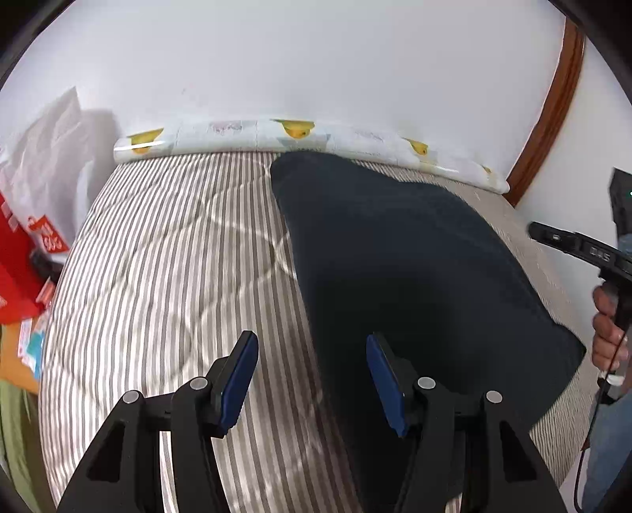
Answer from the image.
(1) Which of the spot at pixel <410, 163> or the spot at pixel <247, 343> is the shorter distance from the camera?
Solution: the spot at pixel <247, 343>
(2) Range to the spot at pixel <344, 276>? (Unit: metres)
Solution: 0.158m
(3) Compared with the spot at pixel <265, 127>, is the spot at pixel <250, 218> closer to the camera? Answer yes or no.
Solution: yes
(4) am i right that the striped bed at <166, 284> is further from camera than the spot at pixel <277, 253>
Answer yes or no.
Solution: no
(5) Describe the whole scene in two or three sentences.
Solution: A dark cloth is spread over a striped, quilted bed-like surface next to a white wall, with a pale patterned roll along the far edge. Black grippers with blue pads come in from the bottom, and a hand holding a black device is visible on the right. A white plastic bag and a red item sit on the left.
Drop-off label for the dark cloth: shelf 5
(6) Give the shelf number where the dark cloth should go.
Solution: The dark cloth should go on shelf 5.
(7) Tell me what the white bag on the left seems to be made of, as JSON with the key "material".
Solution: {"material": "plastic"}
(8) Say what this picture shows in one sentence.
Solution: Two black gripper arms with blue pads reach over a striped, quilted surface with a dark piece of fabric lying on it.
